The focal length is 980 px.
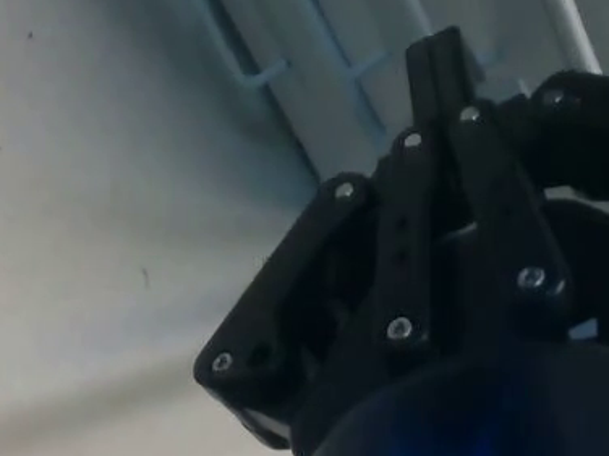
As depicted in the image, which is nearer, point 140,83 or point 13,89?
point 13,89

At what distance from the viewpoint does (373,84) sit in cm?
48.3

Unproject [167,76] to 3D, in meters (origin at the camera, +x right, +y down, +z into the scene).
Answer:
(-0.076, -0.084, 0.545)

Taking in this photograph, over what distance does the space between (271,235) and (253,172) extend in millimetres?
40

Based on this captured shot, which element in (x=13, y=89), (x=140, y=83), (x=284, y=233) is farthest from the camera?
(x=284, y=233)

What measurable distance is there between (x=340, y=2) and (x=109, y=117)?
148 mm

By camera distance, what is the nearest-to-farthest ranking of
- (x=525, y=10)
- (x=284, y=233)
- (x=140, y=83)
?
1. (x=525, y=10)
2. (x=140, y=83)
3. (x=284, y=233)

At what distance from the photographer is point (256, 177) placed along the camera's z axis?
58.3 cm

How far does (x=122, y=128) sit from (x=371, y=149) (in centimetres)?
13.6

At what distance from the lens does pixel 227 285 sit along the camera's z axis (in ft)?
1.915

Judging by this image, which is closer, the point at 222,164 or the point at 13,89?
the point at 13,89

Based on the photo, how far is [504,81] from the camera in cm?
40.0

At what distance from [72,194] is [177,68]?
91mm

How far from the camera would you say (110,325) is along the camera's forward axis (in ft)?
1.797

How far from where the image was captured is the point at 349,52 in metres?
0.482

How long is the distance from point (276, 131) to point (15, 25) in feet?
0.528

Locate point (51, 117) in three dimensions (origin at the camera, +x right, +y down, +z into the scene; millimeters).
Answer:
(-132, -58, 515)

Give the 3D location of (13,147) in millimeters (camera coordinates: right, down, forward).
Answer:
(-148, -41, 507)

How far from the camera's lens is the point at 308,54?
498 mm

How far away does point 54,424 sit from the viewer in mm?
539

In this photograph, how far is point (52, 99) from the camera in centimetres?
51.4

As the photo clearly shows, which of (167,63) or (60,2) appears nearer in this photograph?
(60,2)

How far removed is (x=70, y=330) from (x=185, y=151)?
0.117 metres
